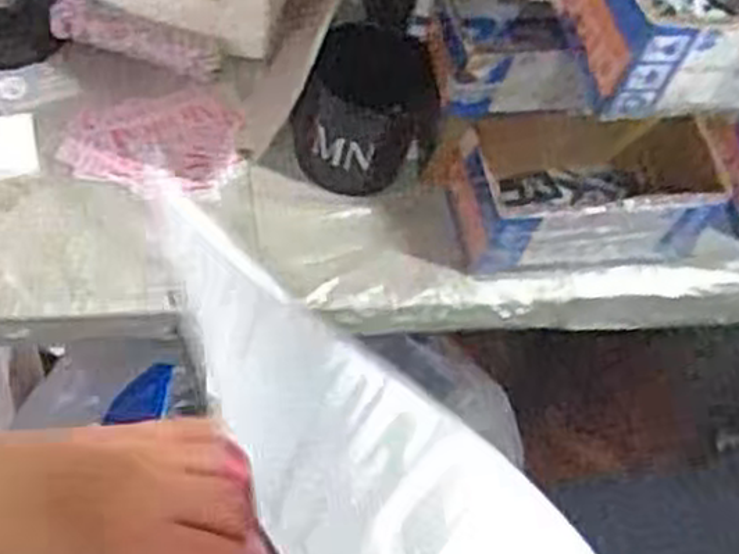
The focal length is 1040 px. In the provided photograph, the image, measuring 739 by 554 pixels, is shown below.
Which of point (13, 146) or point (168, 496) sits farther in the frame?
point (13, 146)

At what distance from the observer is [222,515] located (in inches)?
15.45

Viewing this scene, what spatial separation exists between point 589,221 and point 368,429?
444 millimetres

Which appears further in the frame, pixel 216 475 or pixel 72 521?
pixel 216 475

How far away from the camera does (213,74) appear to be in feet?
2.61

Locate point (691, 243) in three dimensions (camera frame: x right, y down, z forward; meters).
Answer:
(0.217, -0.025, 0.769)

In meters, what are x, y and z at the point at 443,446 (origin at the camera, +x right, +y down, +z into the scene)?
(0.019, 0.045, 0.293)

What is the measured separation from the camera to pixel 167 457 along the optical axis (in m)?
0.41

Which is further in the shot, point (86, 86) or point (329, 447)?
point (86, 86)

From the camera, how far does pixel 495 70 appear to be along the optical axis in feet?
2.19

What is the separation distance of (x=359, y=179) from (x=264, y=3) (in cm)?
15.1

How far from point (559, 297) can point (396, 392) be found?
48.3cm

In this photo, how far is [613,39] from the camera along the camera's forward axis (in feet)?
2.08

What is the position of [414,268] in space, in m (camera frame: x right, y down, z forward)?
(0.029, -0.007, 0.744)

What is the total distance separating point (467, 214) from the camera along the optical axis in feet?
2.44

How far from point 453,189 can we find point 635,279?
0.14 meters

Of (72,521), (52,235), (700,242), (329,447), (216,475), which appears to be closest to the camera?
(329,447)

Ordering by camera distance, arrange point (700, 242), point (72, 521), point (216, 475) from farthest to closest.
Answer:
point (700, 242) → point (216, 475) → point (72, 521)

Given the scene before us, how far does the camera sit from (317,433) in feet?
0.99

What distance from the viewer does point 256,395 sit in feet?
1.03

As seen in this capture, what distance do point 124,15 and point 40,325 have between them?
26.3 cm

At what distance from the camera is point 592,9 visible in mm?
625

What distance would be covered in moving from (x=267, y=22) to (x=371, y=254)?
197 mm
